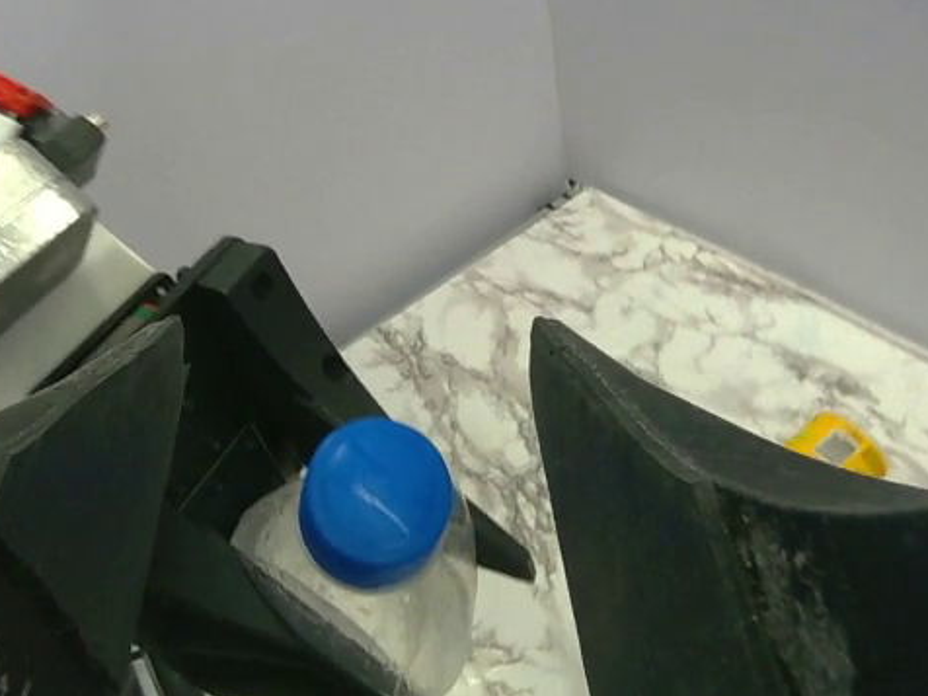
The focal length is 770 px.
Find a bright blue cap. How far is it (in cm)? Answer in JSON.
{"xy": [375, 498], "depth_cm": 14.6}
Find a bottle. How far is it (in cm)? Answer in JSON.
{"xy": [367, 537], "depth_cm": 14.3}
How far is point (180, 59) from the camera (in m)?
0.691
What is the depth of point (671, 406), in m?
0.097
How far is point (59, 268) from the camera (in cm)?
17.6
